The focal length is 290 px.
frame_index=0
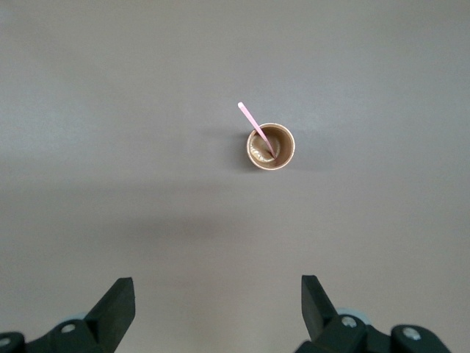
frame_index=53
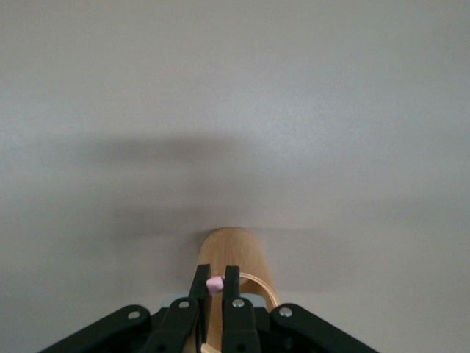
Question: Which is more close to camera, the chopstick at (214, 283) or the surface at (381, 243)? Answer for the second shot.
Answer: The chopstick at (214, 283)

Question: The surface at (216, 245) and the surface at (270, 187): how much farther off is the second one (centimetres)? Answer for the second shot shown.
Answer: 4.9 cm

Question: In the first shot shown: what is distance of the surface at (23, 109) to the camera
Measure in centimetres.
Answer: 60.5 cm

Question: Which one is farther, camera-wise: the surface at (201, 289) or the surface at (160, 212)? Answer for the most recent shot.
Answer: The surface at (160, 212)

